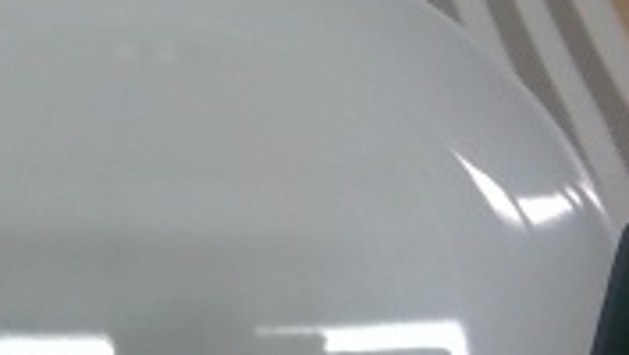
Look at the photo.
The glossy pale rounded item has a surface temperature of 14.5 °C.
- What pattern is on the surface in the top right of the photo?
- It has alternating light and darker grey-brown stripes.
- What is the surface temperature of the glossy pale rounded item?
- Its surface temperature is 14.5 °C.
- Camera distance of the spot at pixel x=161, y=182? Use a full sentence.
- The estimated depth of the spot at pixel x=161, y=182 from the camera is 18.8 cm.
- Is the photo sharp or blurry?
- Blurry and soft
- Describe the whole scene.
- A glossy, pale grey-white rounded surface, which looks like a plate, fills most of the view and shows bright reflections. A striped surface is visible beyond its curved edge at the top right. Part of a dark object shows at the right edge.
